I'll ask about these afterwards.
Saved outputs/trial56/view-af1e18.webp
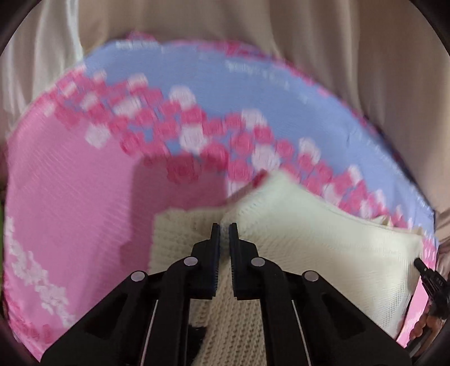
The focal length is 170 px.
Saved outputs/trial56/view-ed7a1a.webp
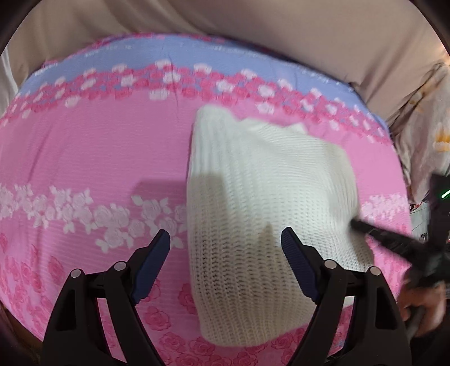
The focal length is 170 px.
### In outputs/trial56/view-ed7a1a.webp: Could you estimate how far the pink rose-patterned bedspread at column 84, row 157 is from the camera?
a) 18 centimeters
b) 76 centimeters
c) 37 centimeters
a) 18 centimeters

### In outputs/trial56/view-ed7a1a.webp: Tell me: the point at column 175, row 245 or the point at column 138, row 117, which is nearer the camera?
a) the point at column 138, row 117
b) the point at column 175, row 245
b) the point at column 175, row 245

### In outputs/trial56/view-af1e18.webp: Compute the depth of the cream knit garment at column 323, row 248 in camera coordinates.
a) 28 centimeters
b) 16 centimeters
b) 16 centimeters

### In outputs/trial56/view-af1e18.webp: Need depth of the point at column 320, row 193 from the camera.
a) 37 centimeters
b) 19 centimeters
b) 19 centimeters

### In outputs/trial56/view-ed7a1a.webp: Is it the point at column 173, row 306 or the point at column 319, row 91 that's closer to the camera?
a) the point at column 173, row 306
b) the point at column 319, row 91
a) the point at column 173, row 306

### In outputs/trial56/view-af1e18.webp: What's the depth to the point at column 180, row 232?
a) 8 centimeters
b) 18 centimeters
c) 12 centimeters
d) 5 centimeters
c) 12 centimeters

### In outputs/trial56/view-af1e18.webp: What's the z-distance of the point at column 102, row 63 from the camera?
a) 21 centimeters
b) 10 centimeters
a) 21 centimeters

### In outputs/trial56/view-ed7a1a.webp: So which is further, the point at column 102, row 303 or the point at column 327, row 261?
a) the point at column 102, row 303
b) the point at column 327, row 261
a) the point at column 102, row 303

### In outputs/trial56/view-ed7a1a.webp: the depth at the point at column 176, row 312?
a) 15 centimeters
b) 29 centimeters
a) 15 centimeters

